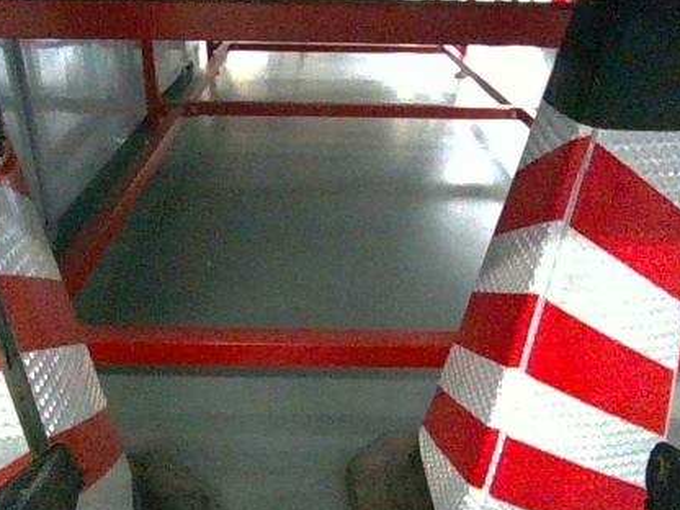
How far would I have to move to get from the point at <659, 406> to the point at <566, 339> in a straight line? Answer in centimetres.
About 11.2cm apart.
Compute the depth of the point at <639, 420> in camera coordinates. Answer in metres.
I'd say 0.563m.
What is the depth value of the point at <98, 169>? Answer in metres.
1.549m, roughly.
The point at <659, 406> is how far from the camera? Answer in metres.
Roughly 0.560m.
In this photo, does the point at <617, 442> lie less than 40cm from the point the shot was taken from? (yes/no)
no
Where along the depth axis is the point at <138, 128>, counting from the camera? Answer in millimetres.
Looks like 1916mm.
